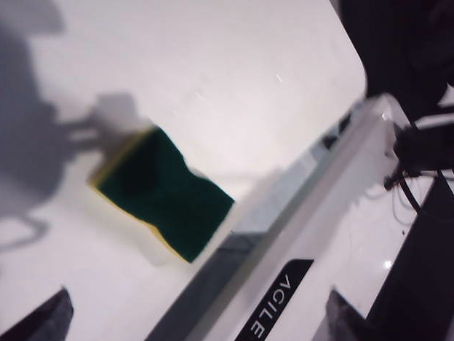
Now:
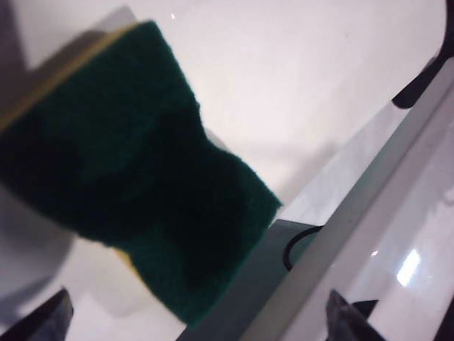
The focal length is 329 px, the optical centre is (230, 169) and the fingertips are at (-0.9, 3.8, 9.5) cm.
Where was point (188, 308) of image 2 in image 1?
[188, 251]
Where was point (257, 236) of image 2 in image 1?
[222, 218]
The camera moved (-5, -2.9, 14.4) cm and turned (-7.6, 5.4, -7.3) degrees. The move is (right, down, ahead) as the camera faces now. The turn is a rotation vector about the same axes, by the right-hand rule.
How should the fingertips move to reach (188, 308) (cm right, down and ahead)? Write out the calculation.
In image 1: (188, 251)
Lens distortion: small
Corrected for the turn = (188, 251) rotated by (7.6, -5.4, 7.3) degrees = (150, 199)
Disparity in y = 199 - 308 = -109 px
Pixels from centre = 199 - 169 = 30 px
Depth = (focal length * move down - pixels from centre * move ahead) / disparity = (329 * (-2.9) - 30 * 14.4) / (-109) = (-954.1 - 432) / (-109) = -1386.1 / (-109) = 12.7 cm
Right of the camera = (x - centre x) * depth / focal length = (188 - 230) * 12.7 / 329 = -1.6 cm
Down from the camera = (y - centre y) * depth / focal length = (308 - 169) * 12.7 / 329 = 5.4 cm
Offset = (right, down, depth) - fingertips = (-1.6, 5.4, 12.7) - (-0.9, 3.8, 9.5) = (-0.7, 1.6, 3.2) cm
Between the fingers? no
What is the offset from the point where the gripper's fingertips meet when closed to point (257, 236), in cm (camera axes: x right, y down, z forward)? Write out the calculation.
In image 1: (222, 218)
Lens distortion: small
Corrected for the turn = (222, 218) rotated by (7.6, -5.4, 7.3) degrees = (188, 171)
Disparity in x = 188 - 257 = -69 px
Pixels from centre = 188 - 230 = -42 px
Depth = (focal length * move right - pixels from centre * move ahead) / disparity = (329 * (-5) - (-42) * 14.4) / (-69) = (-1645 - (-604.8)) / (-69) = -1040.2 / (-69) = 15.1 cm
Right of the camera = (x - centre x) * depth / focal length = (257 - 230) * 15.1 / 329 = 1.2 cm
Down from the camera = (y - centre y) * depth / focal length = (236 - 169) * 15.1 / 329 = 3.1 cm
Offset = (right, down, depth) - fingertips = (1.2, 3.1, 15.1) - (-0.9, 3.8, 9.5) = (2.1, -0.7, 5.6) cm
Between the fingers? no
